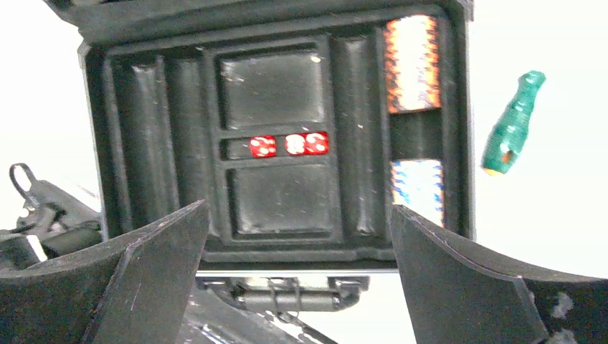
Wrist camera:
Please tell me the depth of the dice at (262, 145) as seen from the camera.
281 mm
